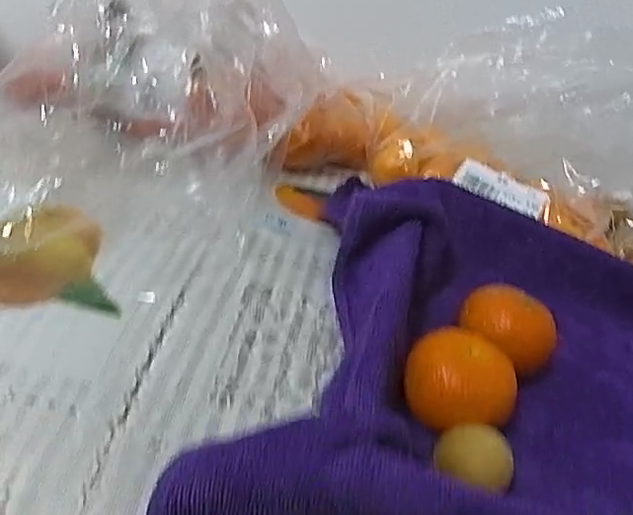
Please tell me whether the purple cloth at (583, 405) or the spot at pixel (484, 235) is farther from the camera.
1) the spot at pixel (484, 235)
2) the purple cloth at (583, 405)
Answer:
1
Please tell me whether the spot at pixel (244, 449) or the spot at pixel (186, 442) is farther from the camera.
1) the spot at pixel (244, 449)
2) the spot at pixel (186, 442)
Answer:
2
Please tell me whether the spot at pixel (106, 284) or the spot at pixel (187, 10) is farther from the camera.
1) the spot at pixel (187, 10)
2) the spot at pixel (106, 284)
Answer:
1
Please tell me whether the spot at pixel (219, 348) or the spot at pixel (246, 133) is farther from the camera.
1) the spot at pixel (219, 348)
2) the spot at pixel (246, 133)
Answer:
2
